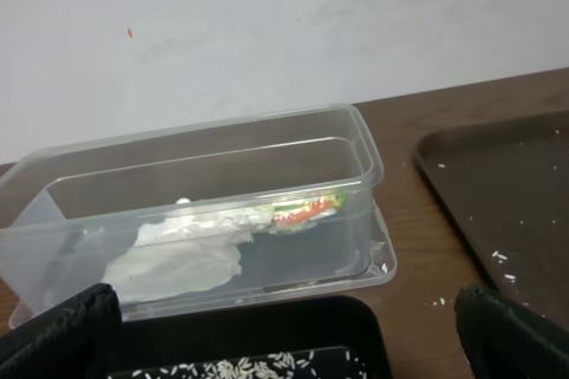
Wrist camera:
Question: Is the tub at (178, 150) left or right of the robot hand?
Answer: left

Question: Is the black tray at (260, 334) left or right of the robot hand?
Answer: left

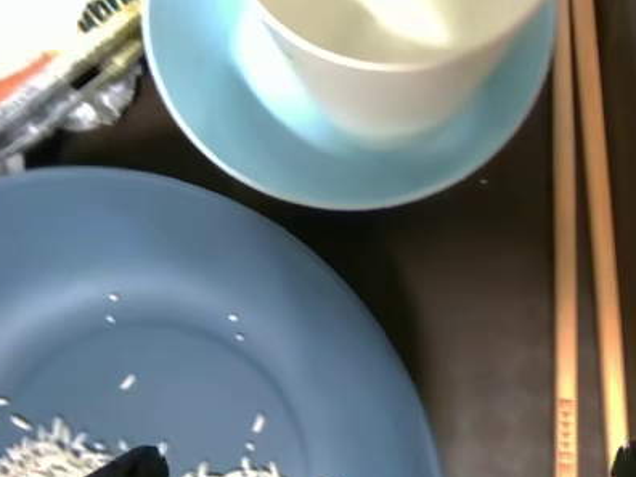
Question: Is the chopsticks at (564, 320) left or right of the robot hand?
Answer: right

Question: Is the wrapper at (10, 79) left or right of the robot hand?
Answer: left

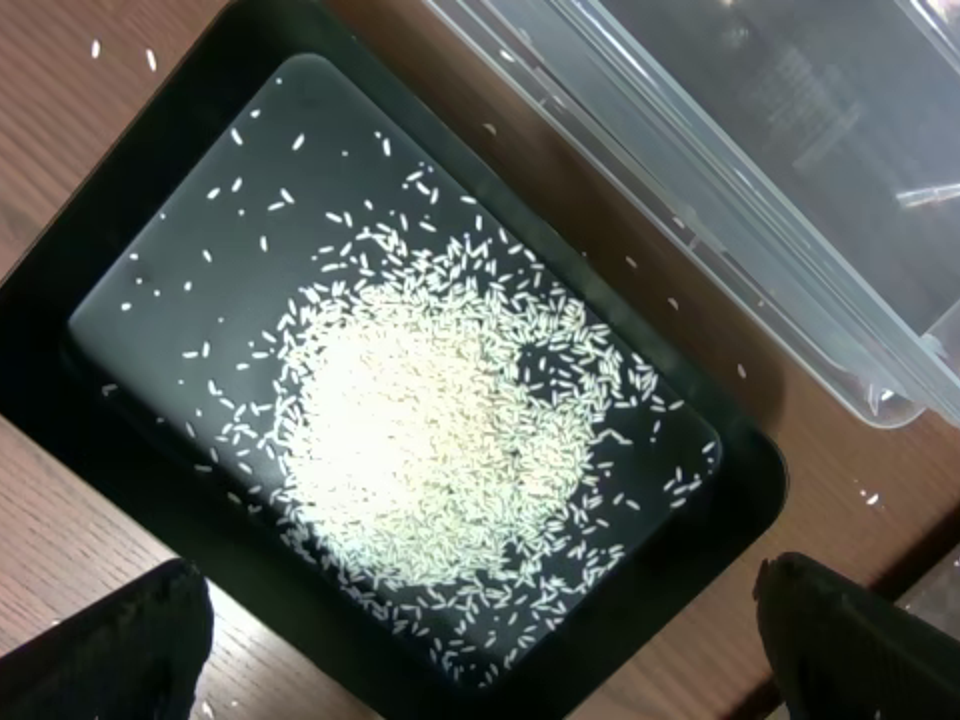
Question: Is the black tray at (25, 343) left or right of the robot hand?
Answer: left

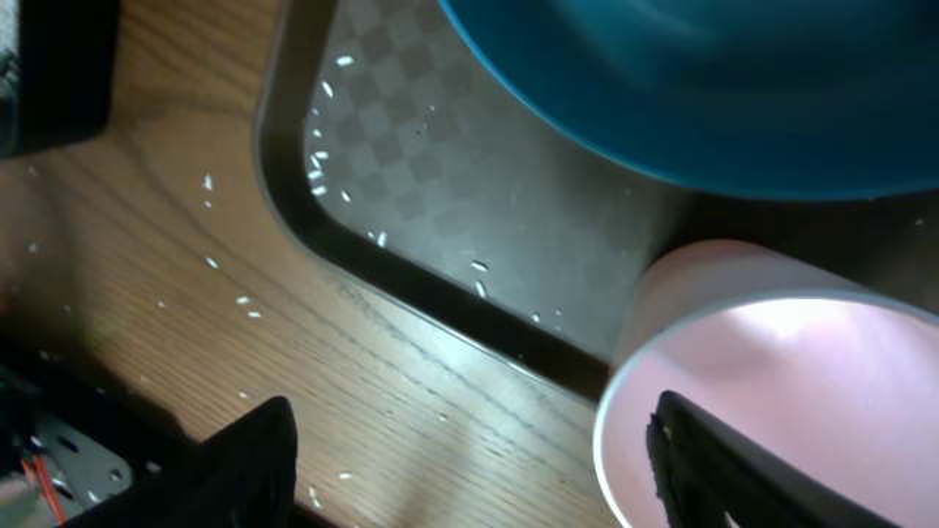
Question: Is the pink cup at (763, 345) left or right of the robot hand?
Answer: right

